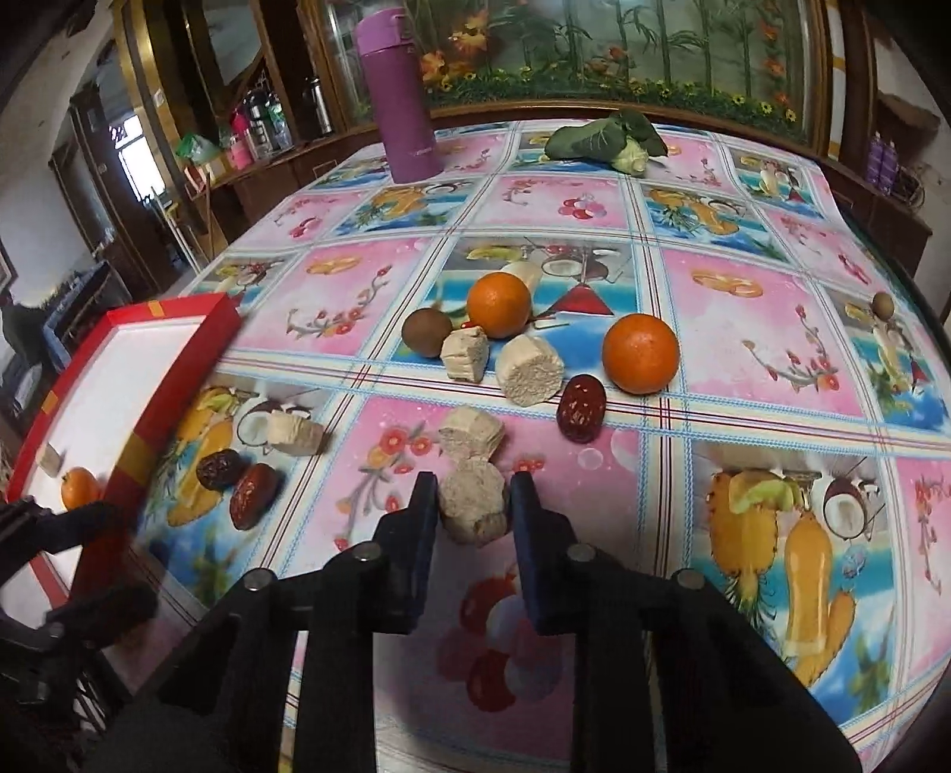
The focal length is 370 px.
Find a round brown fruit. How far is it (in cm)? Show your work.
Location: (427, 328)
Edge pixels: (414, 352), (437, 309)
Apparent span = √((437 - 414)² + (352 - 309)²) = 49 px
True span ≈ 2.3 cm
Distance = focal length × true span / apparent span = 370 × 2.3 / 49 = 17.4 cm
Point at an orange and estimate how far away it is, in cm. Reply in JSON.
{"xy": [639, 350], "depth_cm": 13.0}
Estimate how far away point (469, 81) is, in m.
0.931
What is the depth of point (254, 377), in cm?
19.8
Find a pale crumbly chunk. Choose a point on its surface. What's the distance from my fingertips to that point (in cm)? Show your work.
Where the fingertips would meet: pixel (474, 493), depth ≈ 12.9 cm
Pale crumbly chunk: pixel (529, 368), depth ≈ 14.1 cm
Ahead = object depth - fingertip depth = 14.1 - 12.9 = 1.2 cm
Right of the fingertips ≈ 2.2 cm
Down from the fingertips ≈ -4.6 cm
Straight-line distance = √(ahead² + right² + down²) = √(1.2² + 2.2² + (-4.6)²) = 5.2 cm
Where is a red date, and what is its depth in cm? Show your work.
Location: (582, 406)
Edge pixels: (559, 402), (604, 414)
Apparent span = √((604 - 559)² + (414 - 402)²) = 47 px
True span ≈ 1.8 cm
Distance = focal length × true span / apparent span = 370 × 1.8 / 47 = 14.2 cm
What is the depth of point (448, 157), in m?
0.423
